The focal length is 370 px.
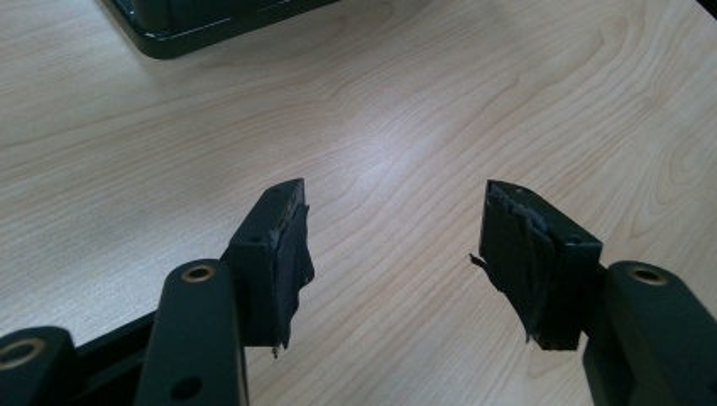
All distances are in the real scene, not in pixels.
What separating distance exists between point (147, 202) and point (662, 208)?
0.32 metres

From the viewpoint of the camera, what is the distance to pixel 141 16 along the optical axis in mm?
169

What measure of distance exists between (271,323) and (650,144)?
1.076 ft

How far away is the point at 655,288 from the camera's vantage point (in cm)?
6.3

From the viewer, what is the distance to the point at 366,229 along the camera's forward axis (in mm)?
183

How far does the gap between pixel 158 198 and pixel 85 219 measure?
1.08 inches

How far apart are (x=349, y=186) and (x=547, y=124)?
0.16m

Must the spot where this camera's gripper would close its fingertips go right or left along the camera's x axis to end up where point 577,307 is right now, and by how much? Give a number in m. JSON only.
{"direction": "right", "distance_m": 0.034}

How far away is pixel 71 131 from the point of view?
0.524ft

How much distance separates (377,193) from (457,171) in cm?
5.4

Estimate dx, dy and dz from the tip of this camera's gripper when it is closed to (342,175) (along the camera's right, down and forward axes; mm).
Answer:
(-18, -16, 80)

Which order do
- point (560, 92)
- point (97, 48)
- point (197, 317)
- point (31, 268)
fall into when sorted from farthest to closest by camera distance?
1. point (560, 92)
2. point (97, 48)
3. point (31, 268)
4. point (197, 317)

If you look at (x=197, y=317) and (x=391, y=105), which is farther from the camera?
(x=391, y=105)

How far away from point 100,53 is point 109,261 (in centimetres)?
10.5

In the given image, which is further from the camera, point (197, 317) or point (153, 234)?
point (153, 234)

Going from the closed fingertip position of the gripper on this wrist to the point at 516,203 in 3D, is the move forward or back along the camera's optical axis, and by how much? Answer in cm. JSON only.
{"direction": "back", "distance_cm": 2.6}

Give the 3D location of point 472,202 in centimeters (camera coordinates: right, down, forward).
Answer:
(6.5, -0.1, 21.0)

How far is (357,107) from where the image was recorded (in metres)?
0.21

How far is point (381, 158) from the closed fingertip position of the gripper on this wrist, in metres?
0.10

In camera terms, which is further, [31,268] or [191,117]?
[191,117]

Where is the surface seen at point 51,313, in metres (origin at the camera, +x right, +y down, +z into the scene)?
(-0.112, 0.040, 0.133)

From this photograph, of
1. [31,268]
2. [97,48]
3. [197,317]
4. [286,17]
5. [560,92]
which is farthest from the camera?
[560,92]

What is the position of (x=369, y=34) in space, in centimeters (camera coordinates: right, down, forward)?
(0.7, -10.9, 23.7)

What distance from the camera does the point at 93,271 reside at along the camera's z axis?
0.14 meters

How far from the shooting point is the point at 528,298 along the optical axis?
0.262 ft

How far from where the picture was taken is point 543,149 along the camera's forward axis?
0.802ft

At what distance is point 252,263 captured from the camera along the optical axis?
0.236 ft
